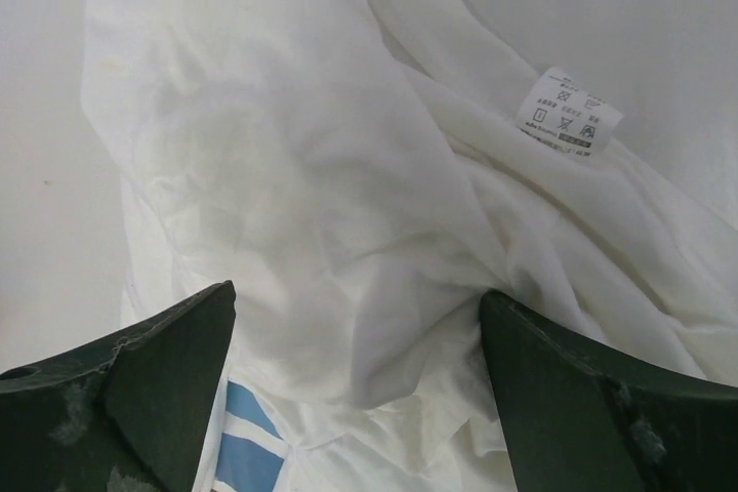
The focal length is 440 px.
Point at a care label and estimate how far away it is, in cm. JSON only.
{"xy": [567, 111], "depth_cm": 12.5}
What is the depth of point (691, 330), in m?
0.122
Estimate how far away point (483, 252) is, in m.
0.135
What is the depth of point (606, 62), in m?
0.117
